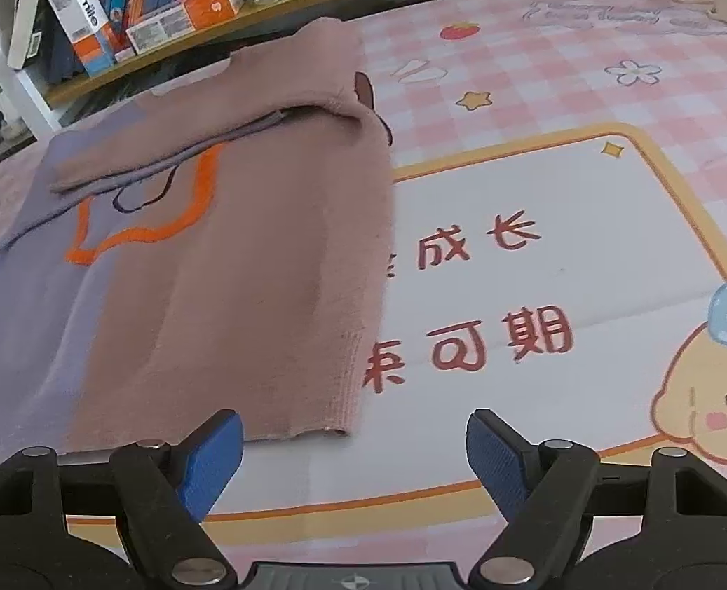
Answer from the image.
### whats closer to the camera the sweater at [201, 277] or the spot at pixel [104, 233]
a) the spot at pixel [104, 233]
b) the sweater at [201, 277]
b) the sweater at [201, 277]

### Depth estimate for the spot at pixel [495, 138], please.
a) 31 centimetres
b) 129 centimetres
c) 63 centimetres
d) 262 centimetres
a) 31 centimetres

### Which one is closer up, the spot at pixel [33, 112] or the spot at pixel [77, 436]?
a) the spot at pixel [77, 436]
b) the spot at pixel [33, 112]
a) the spot at pixel [77, 436]

### From where the camera stands, is the spot at pixel [151, 163] or the spot at pixel [431, 22] closer?
a) the spot at pixel [151, 163]
b) the spot at pixel [431, 22]
a) the spot at pixel [151, 163]

### What is the Euclidean distance between the sweater at [201, 277] and the spot at pixel [77, 436]?
a) 11 centimetres
b) 24 centimetres
a) 11 centimetres

